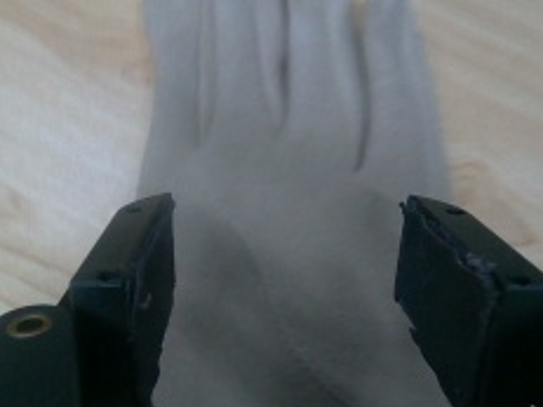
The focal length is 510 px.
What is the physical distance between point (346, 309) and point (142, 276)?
0.176 ft

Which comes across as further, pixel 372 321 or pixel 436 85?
pixel 436 85

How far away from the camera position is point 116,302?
6.9cm

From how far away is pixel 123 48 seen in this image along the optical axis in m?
0.166

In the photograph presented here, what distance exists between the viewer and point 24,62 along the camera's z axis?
160mm

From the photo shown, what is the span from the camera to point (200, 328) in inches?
4.33

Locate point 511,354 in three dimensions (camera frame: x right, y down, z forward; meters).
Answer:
(0.033, 0.021, 0.073)

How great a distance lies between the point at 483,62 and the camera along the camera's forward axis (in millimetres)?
180

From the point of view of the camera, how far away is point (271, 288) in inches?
4.57

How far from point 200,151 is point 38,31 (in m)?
0.079

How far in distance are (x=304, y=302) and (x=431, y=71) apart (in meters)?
0.101

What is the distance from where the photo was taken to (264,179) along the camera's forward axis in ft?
0.429

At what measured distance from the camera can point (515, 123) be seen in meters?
0.170

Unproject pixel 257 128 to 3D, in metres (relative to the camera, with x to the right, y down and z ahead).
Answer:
(-0.004, -0.020, 0.139)

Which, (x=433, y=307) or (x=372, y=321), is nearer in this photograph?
(x=433, y=307)

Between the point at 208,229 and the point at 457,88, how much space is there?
10.2 cm

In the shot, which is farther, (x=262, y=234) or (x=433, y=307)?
(x=262, y=234)

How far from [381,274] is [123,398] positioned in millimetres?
70

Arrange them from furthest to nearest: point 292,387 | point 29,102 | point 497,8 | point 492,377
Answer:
point 497,8, point 29,102, point 292,387, point 492,377

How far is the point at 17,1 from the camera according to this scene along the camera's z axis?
17.1 centimetres

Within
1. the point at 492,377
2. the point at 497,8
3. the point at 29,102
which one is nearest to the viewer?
the point at 492,377

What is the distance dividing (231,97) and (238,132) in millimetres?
17

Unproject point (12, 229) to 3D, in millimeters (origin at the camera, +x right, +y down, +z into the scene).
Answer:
(-71, 7, 135)
